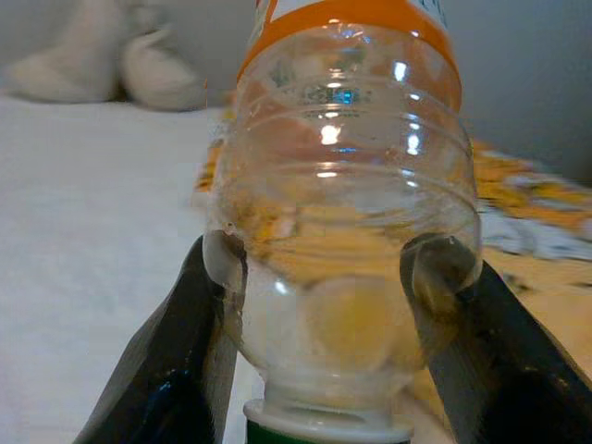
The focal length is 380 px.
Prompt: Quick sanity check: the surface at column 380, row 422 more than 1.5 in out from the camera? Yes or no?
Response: Yes.

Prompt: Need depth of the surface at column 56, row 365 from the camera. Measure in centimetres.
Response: 25.7 cm.

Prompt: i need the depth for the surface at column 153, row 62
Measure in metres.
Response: 0.940 m.

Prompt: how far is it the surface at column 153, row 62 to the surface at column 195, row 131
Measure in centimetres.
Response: 28.9 cm.

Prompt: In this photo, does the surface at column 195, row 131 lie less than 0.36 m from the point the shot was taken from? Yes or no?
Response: No.

